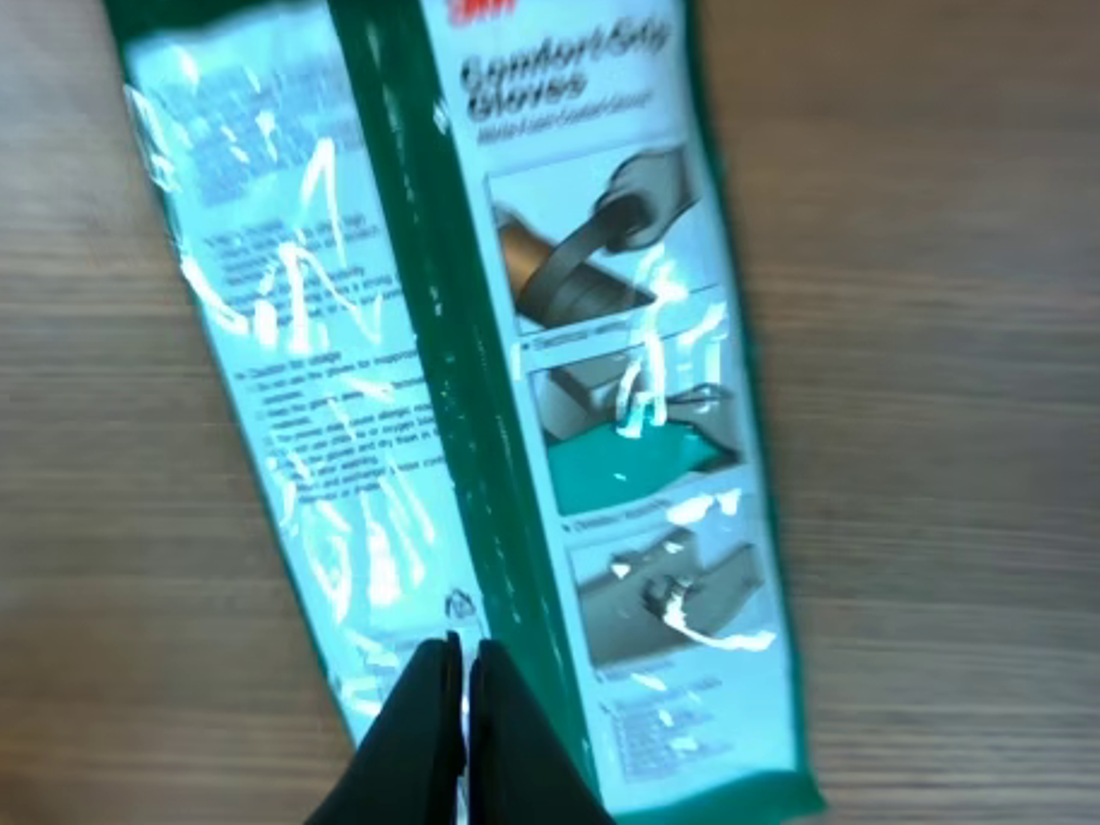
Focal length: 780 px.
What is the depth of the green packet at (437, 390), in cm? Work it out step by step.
Physical span: about 14.1 cm
Edge pixels: (238, 421), (747, 343)
Span in pixels = sqrt((747 - 238)^2 + (421 - 343)^2) = 515 px
Depth = focal length * physical span / span in pixels = 780 * 14.1 / 515 = 21.4 cm
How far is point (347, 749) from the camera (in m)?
0.24
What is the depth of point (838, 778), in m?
0.25
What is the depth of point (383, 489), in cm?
21.9
